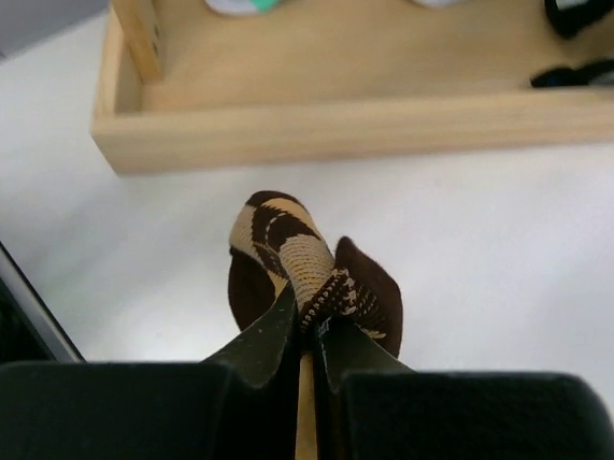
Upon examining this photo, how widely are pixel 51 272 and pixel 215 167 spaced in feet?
0.448

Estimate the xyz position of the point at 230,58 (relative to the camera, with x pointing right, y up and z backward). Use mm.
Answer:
(-69, 156, -383)

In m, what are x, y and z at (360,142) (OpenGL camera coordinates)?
(0.041, 0.067, -0.322)

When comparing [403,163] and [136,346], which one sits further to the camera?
[403,163]

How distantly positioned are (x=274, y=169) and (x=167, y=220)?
0.091 metres

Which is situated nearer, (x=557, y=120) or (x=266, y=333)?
(x=266, y=333)

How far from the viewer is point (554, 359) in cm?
27.2

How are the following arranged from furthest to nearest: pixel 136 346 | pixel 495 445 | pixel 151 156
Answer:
pixel 151 156 → pixel 136 346 → pixel 495 445

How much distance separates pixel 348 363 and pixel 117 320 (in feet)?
0.794

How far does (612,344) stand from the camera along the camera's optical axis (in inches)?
10.93

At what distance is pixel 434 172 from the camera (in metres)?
0.339

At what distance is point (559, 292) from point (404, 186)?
0.443 feet

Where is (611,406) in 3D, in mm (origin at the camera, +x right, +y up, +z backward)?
(192, -112, -259)

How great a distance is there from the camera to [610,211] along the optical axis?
326 millimetres

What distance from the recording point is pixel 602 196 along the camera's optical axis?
33.3 cm

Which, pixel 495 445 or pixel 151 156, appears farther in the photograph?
pixel 151 156

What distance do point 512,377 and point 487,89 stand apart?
397 millimetres

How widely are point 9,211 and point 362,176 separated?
0.266 meters

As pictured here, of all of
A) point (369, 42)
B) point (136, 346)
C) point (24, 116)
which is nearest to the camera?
point (136, 346)

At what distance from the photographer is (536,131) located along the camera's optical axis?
334 mm

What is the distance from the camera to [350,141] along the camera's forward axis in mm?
320

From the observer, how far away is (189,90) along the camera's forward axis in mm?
364

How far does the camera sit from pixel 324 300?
4.17 inches
